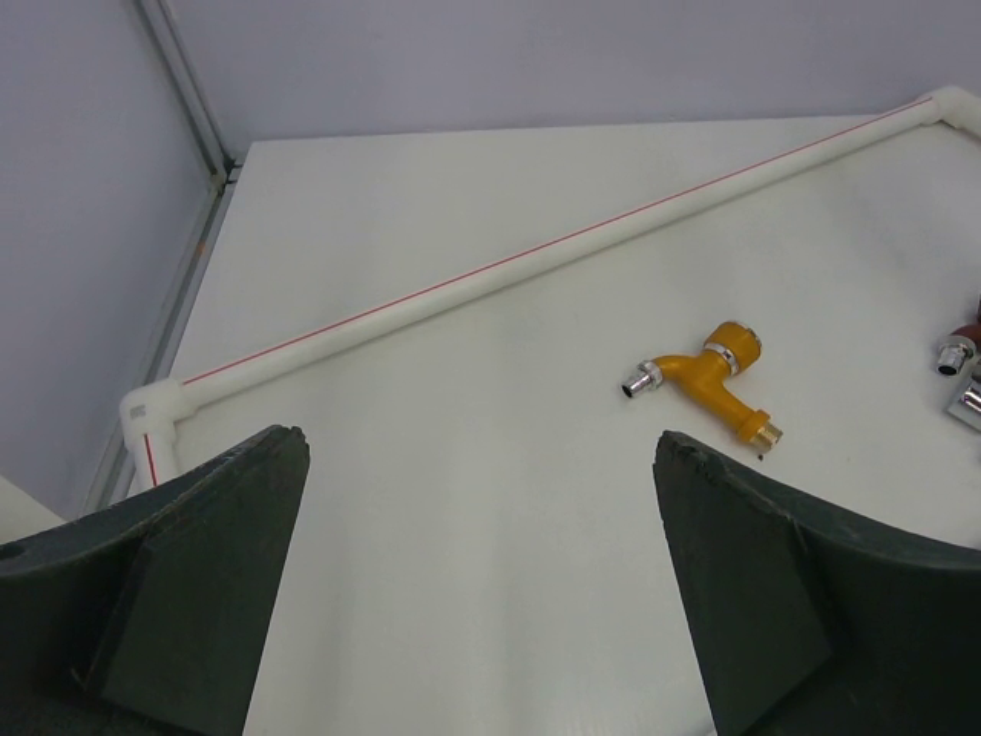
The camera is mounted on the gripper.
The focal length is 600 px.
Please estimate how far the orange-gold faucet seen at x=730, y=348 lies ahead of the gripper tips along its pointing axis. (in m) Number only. 0.220
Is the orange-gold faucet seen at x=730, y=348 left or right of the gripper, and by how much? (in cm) right 18.5
